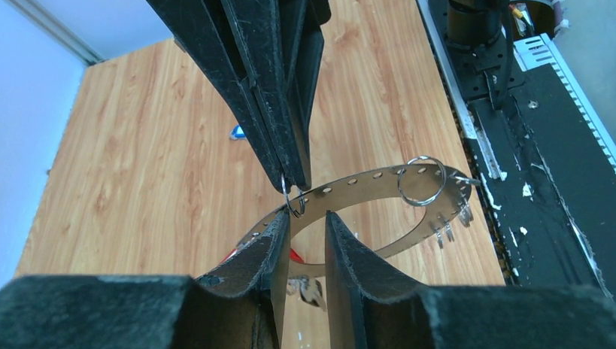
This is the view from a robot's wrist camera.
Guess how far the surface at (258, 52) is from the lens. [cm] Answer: The depth is 10.9 centimeters.
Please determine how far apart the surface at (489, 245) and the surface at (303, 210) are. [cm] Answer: Approximately 26.0 centimeters.
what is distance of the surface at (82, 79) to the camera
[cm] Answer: 73.1 centimeters from the camera.
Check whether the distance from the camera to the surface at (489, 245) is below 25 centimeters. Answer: no
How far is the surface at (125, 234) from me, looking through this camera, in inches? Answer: Somewhere near 19.3 inches.
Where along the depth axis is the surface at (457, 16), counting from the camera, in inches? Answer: Looks like 15.4 inches.
